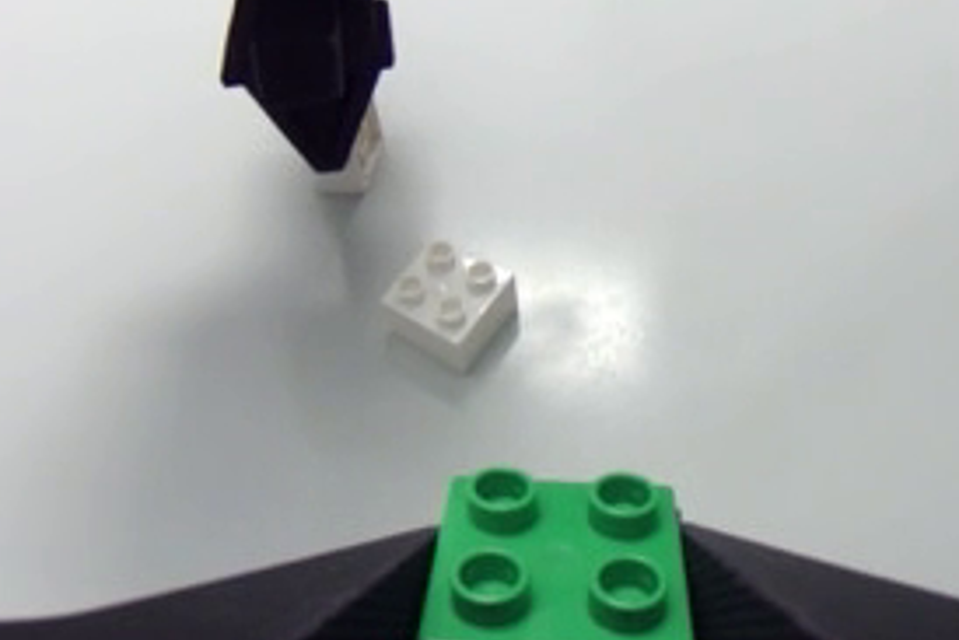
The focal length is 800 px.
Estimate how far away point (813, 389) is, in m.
0.248
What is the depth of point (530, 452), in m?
0.239
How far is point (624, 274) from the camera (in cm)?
27.3
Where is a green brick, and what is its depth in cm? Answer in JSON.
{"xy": [554, 631], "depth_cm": 8.2}
